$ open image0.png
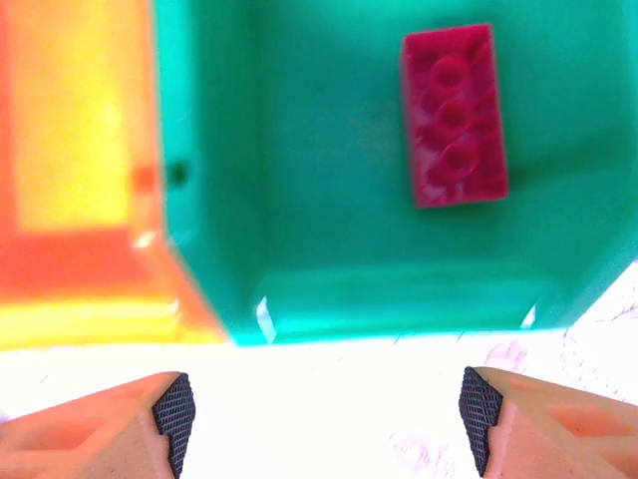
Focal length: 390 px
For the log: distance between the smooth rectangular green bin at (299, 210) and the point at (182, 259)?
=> 7.5 cm
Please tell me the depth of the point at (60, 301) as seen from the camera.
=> 13.7 cm
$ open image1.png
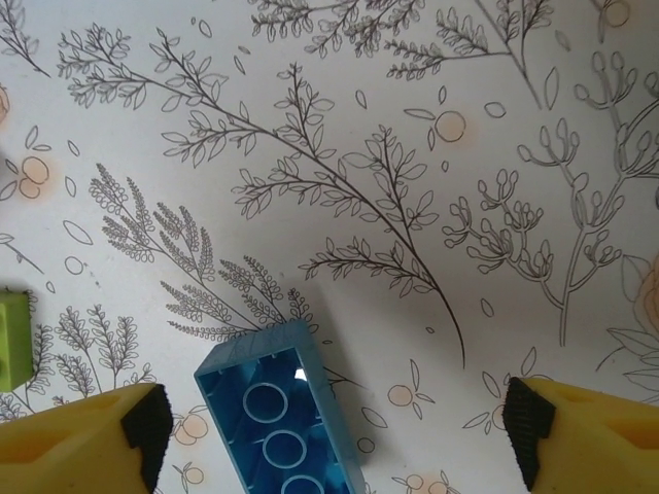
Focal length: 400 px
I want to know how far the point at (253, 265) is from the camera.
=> 13.0 cm
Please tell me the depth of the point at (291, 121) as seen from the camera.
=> 12.1 cm
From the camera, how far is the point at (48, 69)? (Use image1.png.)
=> 12.1 cm
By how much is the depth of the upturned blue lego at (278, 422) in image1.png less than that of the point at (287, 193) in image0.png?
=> 4.9 cm
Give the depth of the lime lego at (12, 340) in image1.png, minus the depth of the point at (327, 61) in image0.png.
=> -3.7 cm
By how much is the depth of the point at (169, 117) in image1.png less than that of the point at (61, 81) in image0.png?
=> 5.6 cm
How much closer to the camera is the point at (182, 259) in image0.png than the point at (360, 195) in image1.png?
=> 2.4 cm
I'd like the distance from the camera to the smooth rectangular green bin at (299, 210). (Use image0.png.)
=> 16.9 cm
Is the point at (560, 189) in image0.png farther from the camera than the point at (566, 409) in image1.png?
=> yes
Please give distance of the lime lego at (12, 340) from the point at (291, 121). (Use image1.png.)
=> 11.5 cm
